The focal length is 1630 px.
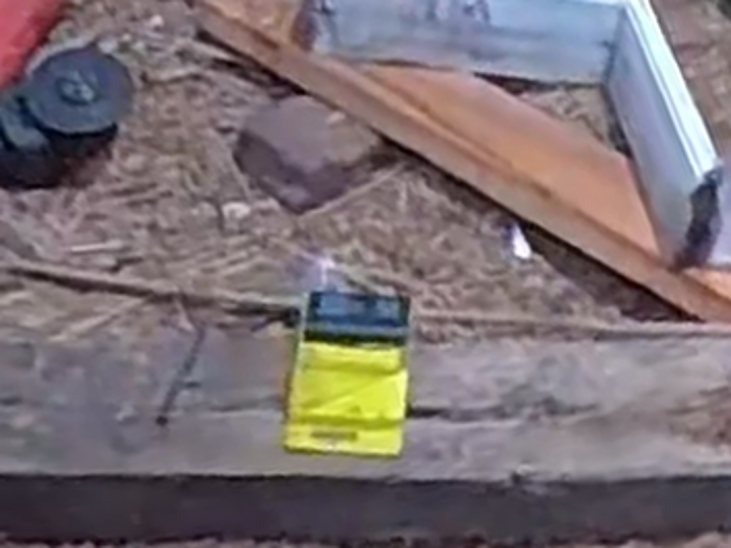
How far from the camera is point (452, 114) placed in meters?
1.292

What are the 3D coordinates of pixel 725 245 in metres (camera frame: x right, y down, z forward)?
(0.250, -0.020, 1.121)

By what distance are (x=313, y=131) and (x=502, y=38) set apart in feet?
0.566

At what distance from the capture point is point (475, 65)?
1.338 m

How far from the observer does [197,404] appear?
3.415ft

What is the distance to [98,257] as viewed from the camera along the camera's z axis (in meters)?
1.250

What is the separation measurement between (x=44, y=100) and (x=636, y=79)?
1.545 feet

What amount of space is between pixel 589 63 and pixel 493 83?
3.15 inches

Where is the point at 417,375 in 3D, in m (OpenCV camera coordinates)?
(0.034, 0.065, 1.058)

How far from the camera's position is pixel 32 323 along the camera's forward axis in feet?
3.921

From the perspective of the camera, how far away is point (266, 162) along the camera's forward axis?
1.306 metres

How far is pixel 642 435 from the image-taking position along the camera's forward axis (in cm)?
101.8

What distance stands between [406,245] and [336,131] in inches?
5.11

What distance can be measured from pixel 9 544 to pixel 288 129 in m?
0.424

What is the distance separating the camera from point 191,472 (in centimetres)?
101.3

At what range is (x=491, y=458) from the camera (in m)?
1.019

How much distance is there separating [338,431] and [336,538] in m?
0.074

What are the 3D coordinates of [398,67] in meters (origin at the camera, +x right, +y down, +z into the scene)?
(0.027, -0.170, 1.333)
